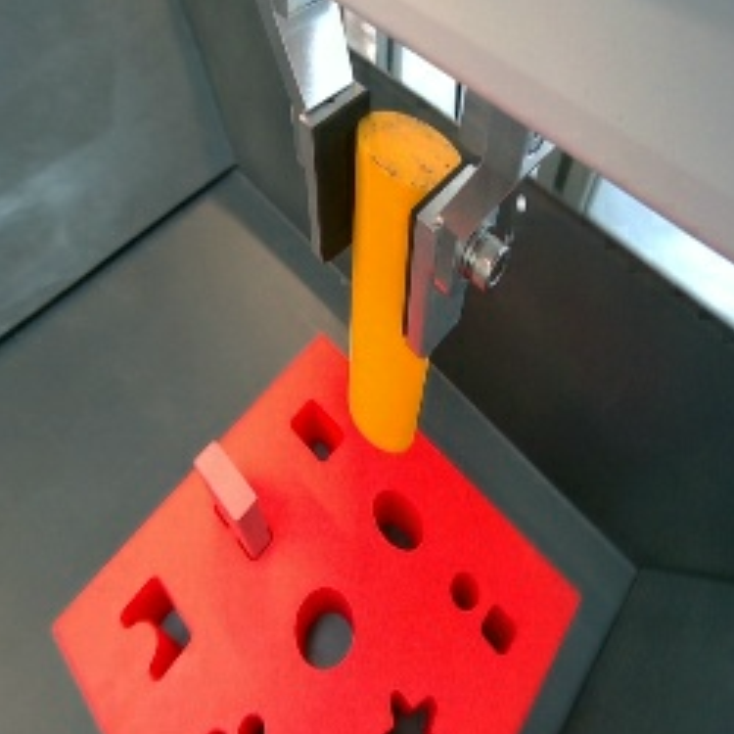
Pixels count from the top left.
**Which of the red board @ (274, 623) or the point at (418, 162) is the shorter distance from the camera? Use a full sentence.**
Of the red board @ (274, 623) and the point at (418, 162), the one in front from the camera's view is the point at (418, 162).

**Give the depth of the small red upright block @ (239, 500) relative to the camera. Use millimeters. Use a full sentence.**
The small red upright block @ (239, 500) is at a depth of 254 mm.

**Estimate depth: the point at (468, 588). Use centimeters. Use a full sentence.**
The point at (468, 588) sits 30.0 cm from the camera.

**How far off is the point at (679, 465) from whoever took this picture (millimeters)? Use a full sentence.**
The point at (679, 465) sits 295 mm from the camera.

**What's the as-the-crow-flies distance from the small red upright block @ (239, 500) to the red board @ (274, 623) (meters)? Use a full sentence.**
Going straight from the small red upright block @ (239, 500) to the red board @ (274, 623) covers 0.066 m.

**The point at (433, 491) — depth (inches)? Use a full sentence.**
The point at (433, 491) lies at roughly 12.3 in from the camera.

